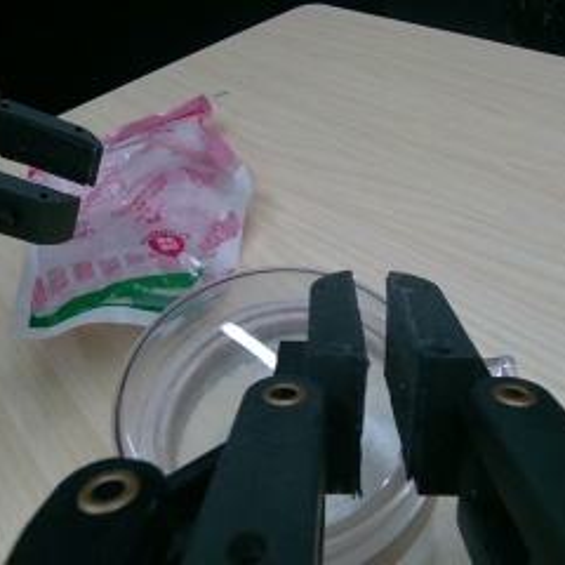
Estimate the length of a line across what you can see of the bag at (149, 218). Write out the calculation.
Actual span ≈ 14.7 cm
Opposite edges: (22, 279), (247, 172)
Span in the image = √((247 − 22)² + (279 − 172)²) = 249 px
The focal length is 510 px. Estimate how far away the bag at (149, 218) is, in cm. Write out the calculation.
Distance from the camera = focal length × actual span ÷ span in the image = 510 × 14.7 ÷ 249 = 30.1 cm
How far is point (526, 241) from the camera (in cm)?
29.4
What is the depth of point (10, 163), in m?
0.433
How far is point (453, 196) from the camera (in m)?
0.330
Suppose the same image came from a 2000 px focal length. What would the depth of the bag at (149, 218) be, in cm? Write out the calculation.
Distance from the camera = focal length × actual span ÷ span in the image = 2000 × 14.7 ÷ 249 = 118.1 cm
